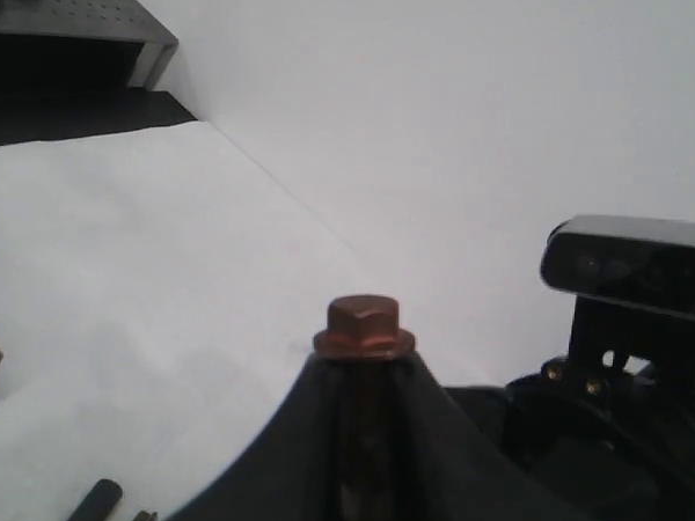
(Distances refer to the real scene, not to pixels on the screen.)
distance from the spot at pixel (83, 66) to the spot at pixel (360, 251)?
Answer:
0.389 m.
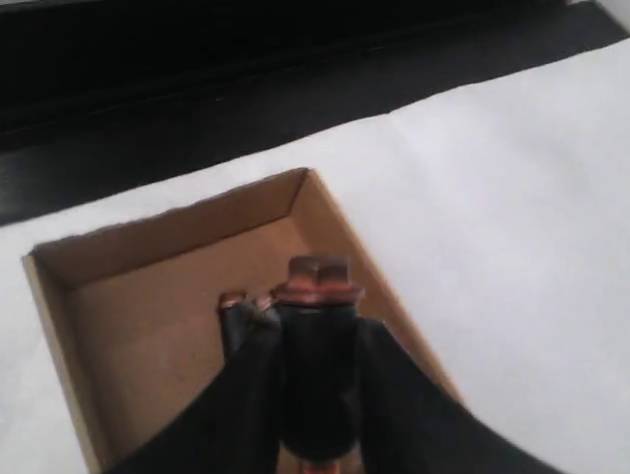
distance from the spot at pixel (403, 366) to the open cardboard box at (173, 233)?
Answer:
0.201 m.
